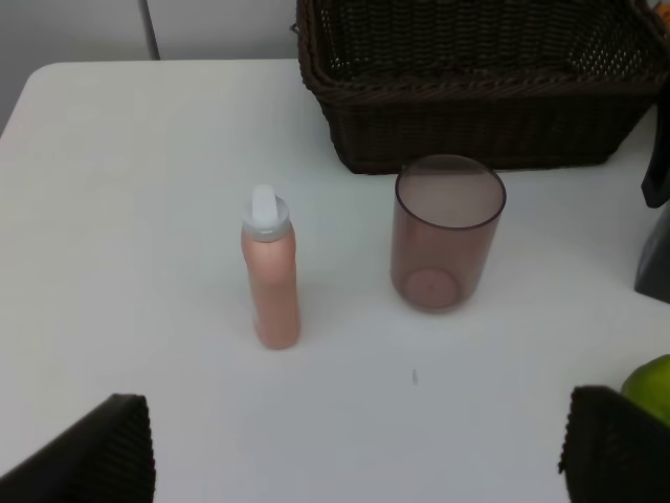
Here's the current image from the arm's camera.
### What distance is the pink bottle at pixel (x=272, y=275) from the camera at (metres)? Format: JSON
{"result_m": 0.38}

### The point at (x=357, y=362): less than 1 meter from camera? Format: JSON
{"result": true}

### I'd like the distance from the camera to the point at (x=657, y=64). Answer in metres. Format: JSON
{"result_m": 0.52}

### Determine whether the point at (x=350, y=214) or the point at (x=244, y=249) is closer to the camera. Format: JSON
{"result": "point at (x=244, y=249)"}

